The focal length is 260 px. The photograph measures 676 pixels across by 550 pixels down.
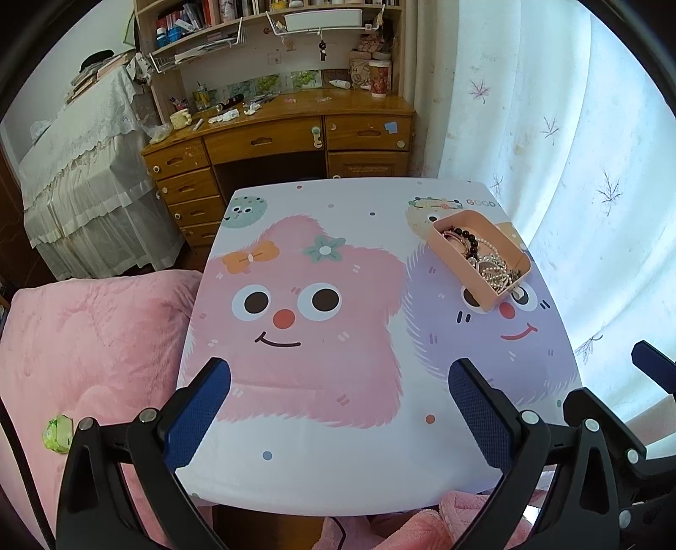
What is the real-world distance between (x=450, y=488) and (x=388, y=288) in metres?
0.32

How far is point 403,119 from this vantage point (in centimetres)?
80.9

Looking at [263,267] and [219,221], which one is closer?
[263,267]

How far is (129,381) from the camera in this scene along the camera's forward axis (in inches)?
17.62

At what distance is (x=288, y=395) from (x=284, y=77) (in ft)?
4.85

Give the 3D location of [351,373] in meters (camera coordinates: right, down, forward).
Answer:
(0.020, 0.116, 0.335)

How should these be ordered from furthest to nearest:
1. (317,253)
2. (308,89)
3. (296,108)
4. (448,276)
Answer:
(308,89) → (296,108) → (317,253) → (448,276)

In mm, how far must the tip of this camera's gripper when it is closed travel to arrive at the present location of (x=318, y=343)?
239

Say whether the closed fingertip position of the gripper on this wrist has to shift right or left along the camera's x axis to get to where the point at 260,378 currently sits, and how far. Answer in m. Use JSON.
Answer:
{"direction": "left", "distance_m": 0.106}

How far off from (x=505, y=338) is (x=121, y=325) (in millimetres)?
877

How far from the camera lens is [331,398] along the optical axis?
318 millimetres

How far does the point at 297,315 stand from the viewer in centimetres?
39.1

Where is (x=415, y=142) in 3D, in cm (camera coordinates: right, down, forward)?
(31.3, -57.6, 89.2)

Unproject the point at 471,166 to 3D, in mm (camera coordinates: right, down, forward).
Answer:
(379, -340, 606)

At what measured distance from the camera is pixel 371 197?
0.55 metres

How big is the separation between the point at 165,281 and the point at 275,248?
1.292 ft

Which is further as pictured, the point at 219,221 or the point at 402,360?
the point at 219,221

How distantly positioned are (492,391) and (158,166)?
1.33 meters

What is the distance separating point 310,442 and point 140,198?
1.33 m

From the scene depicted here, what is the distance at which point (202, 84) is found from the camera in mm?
982

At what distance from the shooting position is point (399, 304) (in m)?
0.39

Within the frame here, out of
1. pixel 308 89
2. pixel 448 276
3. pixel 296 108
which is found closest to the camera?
pixel 448 276

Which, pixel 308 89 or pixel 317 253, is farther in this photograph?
pixel 308 89

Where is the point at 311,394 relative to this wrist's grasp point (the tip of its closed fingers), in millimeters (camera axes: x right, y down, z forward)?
(-33, 106, 191)

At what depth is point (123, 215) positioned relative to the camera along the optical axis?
3.117 ft

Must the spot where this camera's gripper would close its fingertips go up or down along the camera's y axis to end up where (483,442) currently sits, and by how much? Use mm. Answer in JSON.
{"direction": "down", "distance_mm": 22}

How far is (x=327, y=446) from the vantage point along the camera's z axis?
11.04 inches
